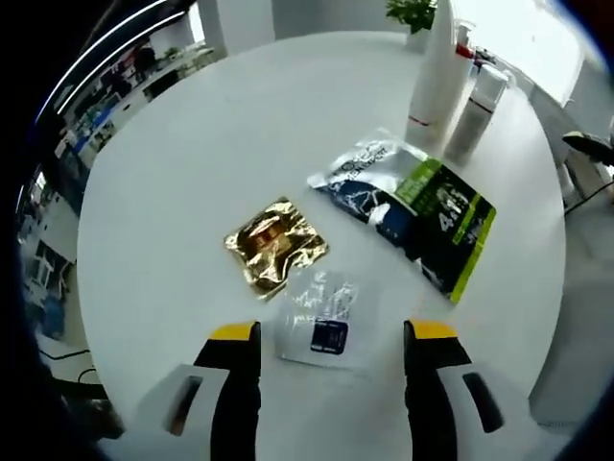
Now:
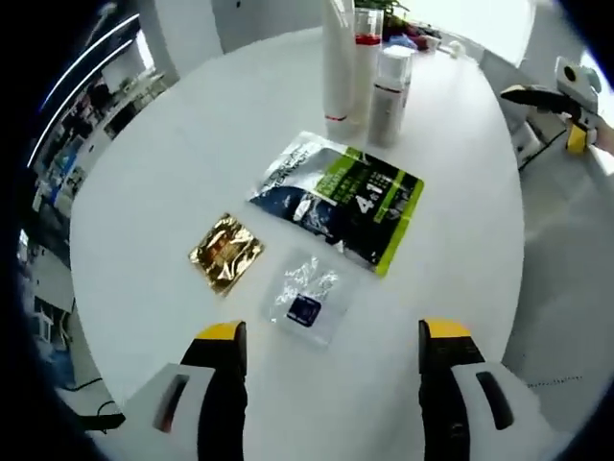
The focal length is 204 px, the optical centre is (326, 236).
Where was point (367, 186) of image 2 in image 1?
[448, 203]
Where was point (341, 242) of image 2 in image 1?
[419, 259]
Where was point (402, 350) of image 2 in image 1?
hidden
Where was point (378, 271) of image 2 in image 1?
[452, 299]
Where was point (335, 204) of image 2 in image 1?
[416, 214]
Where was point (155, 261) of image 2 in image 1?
[178, 237]
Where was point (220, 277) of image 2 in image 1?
[263, 275]
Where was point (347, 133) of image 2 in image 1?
[423, 141]
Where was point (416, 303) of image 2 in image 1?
[477, 338]
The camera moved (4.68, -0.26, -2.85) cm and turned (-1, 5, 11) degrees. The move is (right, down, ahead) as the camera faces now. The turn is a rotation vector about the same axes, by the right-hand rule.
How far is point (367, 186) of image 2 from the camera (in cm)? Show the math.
In image 1: (448, 203)
Lens distortion: too large to triangulate
Depth ≈ 19.7 cm
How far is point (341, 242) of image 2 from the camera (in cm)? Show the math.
In image 1: (419, 259)
Lens distortion: too large to triangulate
Depth ≈ 17.5 cm
